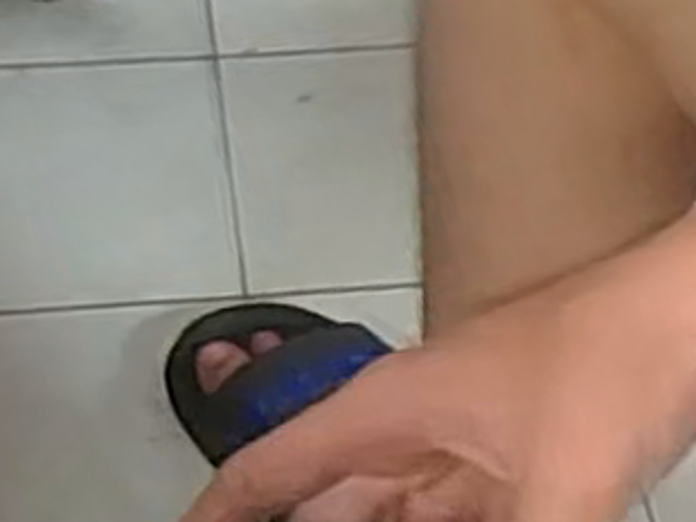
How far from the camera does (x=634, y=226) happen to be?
1.725 ft

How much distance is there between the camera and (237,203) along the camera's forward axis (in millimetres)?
900

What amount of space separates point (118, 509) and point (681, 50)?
45.5 cm

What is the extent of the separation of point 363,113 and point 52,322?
241mm

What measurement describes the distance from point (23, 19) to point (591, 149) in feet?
1.837

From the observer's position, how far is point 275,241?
88.8 cm

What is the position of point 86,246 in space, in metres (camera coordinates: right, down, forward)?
(-0.150, -0.008, 0.876)

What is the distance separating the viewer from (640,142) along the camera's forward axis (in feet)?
1.668

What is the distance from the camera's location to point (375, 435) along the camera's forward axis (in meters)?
0.373

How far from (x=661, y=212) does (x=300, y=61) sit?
491mm

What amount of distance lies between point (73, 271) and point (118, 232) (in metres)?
0.036

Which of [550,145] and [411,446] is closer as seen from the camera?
[411,446]

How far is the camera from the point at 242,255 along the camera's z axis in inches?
34.65

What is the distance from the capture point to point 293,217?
0.900m

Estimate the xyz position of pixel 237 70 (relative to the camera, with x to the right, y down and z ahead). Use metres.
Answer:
(-0.071, -0.122, 0.970)

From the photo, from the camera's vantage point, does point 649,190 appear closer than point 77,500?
Yes

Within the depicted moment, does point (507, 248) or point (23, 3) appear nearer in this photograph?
point (507, 248)

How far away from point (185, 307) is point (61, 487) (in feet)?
0.412

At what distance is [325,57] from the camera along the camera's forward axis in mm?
984

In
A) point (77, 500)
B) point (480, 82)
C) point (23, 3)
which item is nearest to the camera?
point (480, 82)

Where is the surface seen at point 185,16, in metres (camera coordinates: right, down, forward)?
(-0.106, -0.159, 0.988)

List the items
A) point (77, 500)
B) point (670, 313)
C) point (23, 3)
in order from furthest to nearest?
point (23, 3) > point (77, 500) > point (670, 313)

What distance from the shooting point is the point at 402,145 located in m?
0.939
